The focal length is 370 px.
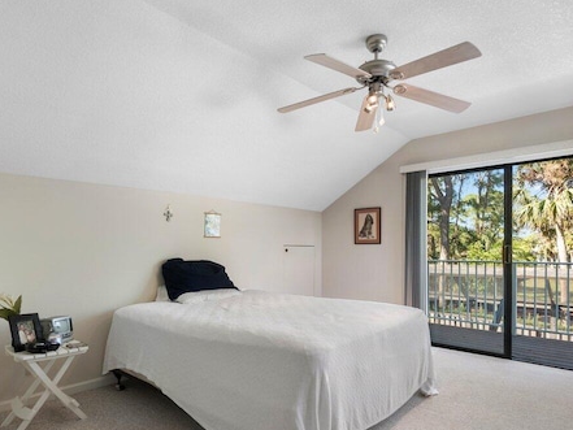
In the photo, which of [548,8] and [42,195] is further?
[42,195]

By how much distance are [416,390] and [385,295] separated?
2128 mm

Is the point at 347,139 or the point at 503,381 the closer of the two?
the point at 503,381

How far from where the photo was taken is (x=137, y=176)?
3.39 meters

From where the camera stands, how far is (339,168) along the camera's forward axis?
4694 millimetres

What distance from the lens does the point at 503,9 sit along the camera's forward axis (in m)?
2.13

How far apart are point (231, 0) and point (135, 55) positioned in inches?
29.1

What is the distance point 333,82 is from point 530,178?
3.79 meters

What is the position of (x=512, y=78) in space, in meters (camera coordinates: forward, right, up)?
(2.98, 1.81, 1.09)

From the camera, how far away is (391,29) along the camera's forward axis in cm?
235

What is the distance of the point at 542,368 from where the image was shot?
346 cm

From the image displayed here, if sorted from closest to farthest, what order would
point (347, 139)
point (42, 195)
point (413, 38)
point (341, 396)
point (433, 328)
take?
point (341, 396)
point (413, 38)
point (42, 195)
point (347, 139)
point (433, 328)

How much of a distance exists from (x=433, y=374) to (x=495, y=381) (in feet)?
2.40

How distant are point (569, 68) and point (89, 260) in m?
4.07

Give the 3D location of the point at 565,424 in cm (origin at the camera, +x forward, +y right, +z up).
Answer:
(230, 185, -138)

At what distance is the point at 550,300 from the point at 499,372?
1851mm

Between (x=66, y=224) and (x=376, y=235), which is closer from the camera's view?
(x=66, y=224)

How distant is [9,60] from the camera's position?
2.21 m

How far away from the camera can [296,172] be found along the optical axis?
4425 millimetres

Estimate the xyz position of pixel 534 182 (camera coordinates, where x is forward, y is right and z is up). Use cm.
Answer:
(522, 357, 46)

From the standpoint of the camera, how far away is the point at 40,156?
2827mm

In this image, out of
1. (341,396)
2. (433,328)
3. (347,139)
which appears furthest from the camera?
(433,328)

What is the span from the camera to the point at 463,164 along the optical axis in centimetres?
417
